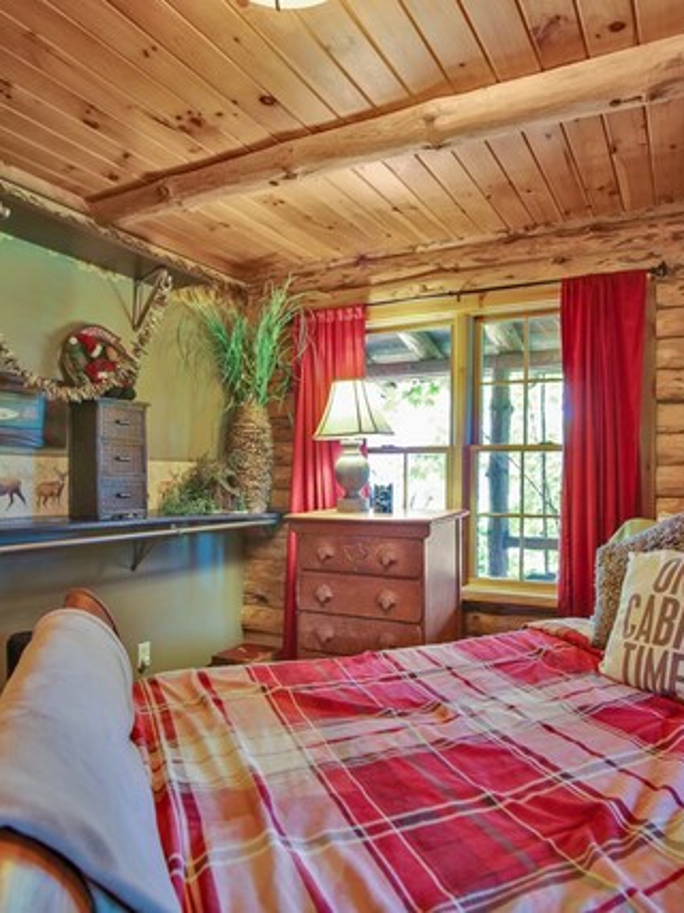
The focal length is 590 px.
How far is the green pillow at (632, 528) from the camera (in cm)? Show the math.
Opposite edges: (607, 540), (656, 520)
Physical size: about 19.7 cm
Size in the image = sqrt((656 - 607)^2 + (540 - 520)^2) = 53 px
Depth = focal length * physical size / size in the image = 590 * 19.7 / 53 = 219.3 cm
